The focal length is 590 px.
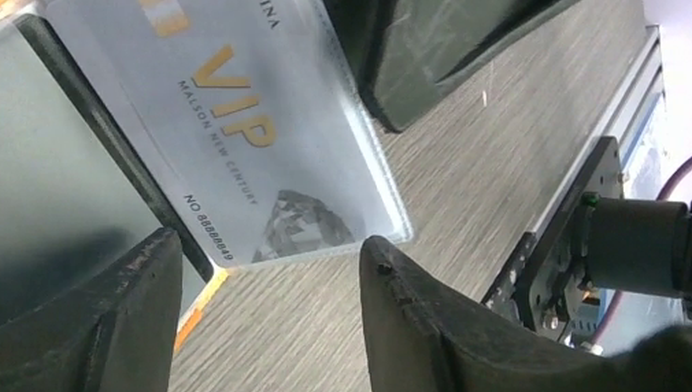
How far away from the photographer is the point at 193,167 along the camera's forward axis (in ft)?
0.473

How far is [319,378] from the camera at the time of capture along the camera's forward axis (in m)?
0.225

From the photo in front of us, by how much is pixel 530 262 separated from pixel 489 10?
0.285 m

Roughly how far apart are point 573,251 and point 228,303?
11.57 inches

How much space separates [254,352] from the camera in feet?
0.644

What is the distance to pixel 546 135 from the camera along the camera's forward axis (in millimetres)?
399

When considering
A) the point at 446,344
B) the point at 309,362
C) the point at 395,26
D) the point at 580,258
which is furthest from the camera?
the point at 580,258

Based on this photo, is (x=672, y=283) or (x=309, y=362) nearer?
(x=309, y=362)

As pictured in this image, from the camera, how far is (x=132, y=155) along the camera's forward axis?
14.8 cm

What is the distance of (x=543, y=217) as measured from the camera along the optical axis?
404 millimetres

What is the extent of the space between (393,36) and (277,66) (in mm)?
28

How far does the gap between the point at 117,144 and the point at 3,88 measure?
30 millimetres

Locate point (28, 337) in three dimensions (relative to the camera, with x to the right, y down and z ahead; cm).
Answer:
(-4.3, 1.9, 7.7)

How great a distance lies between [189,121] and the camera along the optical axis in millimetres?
136

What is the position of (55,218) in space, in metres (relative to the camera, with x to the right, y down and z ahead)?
(-0.071, 0.006, 0.137)

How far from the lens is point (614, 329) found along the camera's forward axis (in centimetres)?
47.4

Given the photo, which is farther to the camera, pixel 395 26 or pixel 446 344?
pixel 395 26

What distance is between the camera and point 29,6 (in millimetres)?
128

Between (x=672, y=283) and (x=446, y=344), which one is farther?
(x=672, y=283)

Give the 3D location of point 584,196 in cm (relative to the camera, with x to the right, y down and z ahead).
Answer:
(16.3, 0.0, 42.9)

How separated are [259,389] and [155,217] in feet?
0.250

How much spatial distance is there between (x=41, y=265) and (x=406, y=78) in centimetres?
9.5

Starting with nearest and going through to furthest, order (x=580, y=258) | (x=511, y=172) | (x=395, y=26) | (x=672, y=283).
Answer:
(x=395, y=26) → (x=511, y=172) → (x=672, y=283) → (x=580, y=258)
